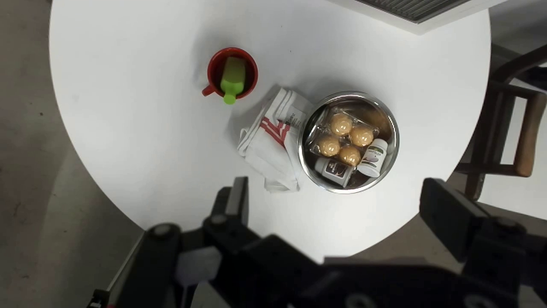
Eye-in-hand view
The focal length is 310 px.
[request] The silver bowl at (360,103) less wide than 12 inches?
[reply] yep
[request] How long is it, the white bottle at (369,167) in inches? No need to be exact.
[reply] 3
[request] Determine whether the white bottle at (369,167) is narrower than 3 inches.
[reply] yep
[request] What's the distance from my viewpoint to the white bottle at (369,167) in inches? No need to be exact.
[reply] 23
